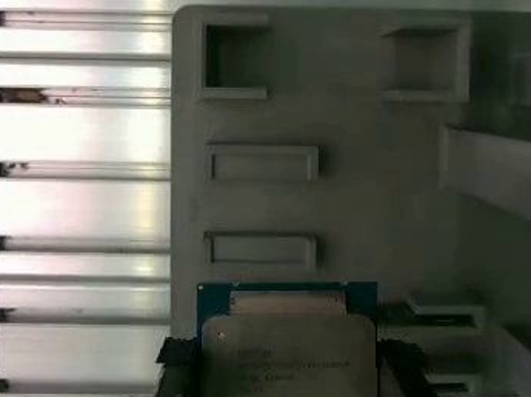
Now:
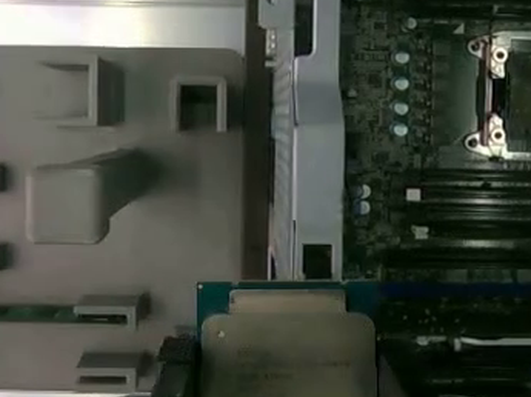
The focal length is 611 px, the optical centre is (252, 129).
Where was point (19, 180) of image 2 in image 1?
[340, 164]
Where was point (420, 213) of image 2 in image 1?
out of view
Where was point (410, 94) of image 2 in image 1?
out of view
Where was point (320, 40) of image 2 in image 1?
out of view
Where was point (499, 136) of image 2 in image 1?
out of view
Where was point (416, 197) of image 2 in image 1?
out of view
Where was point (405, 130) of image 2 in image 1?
out of view
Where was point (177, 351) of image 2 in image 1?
on the gripper
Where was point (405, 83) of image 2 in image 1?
out of view
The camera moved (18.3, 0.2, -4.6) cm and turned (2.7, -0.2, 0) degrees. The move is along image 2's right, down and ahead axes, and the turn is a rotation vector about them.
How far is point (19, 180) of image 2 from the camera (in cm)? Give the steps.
Match in image 1: (340, 164)
Lens distortion: small
Without the rotation = (340, 164) rotated by (-2.7, 0.2, 0) degrees = (343, 193)
Shift in x = 343 - 19 = 324 px
Pixels from centre = 343 - 252 = 91 px
Depth = (focal length * move right - pixels from centre * move ahead) / shift = (611 * 18.3 - 91 * (-4.6)) / 324 = (11181.3 - (-418.6)) / 324 = 11599.9 / 324 = 35.8 cm
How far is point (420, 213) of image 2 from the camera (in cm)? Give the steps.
Match in image 1: out of view, so can't triangulate
Depth: about 35.2 cm
